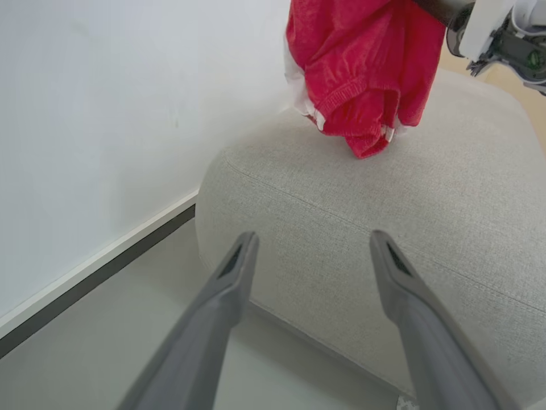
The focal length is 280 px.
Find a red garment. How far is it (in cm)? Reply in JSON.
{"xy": [364, 43], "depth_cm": 30.8}
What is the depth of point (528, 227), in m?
0.345
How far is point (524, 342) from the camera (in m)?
0.295
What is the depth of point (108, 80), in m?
0.418
